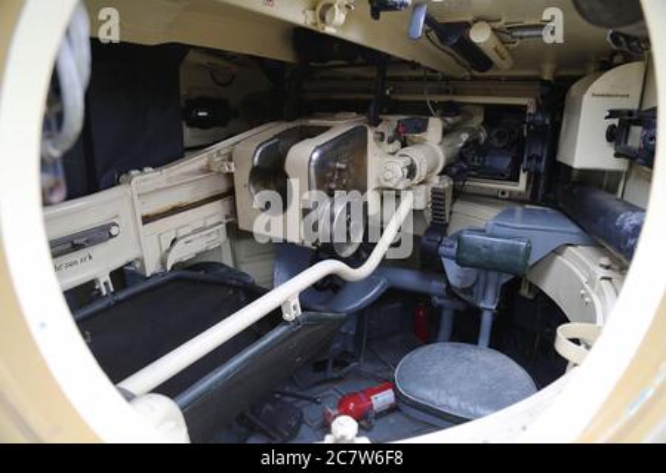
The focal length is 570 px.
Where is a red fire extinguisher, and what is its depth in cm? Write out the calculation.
Position in the image: (364, 405)
Endpoints: (324, 419), (394, 393)
Size in the image = √((394 - 324)² + (419 - 393)²) = 75 px
Physical size ≈ 21.1 cm
Depth = focal length × physical size / size in the image = 570 × 21.1 / 75 = 160.4 cm
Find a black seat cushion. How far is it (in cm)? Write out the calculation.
Position in the image: (461, 382)
Endpoints: (395, 379), (533, 383)
Size in the image = √((533 - 395)² + (383 - 379)²) = 138 px
Physical size ≈ 34.3 cm
Depth = focal length × physical size / size in the image = 570 × 34.3 / 138 = 141.7 cm
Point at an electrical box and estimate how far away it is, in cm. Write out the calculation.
Position in the image: (594, 114)
Endpoints: (573, 167), (625, 64)
Size in the image = √((625 - 573)² + (167 - 64)²) = 115 px
Physical size ≈ 30.4 cm
Depth = focal length × physical size / size in the image = 570 × 30.4 / 115 = 150.7 cm
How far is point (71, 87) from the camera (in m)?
0.722
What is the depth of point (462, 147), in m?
2.027
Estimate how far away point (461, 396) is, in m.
1.362
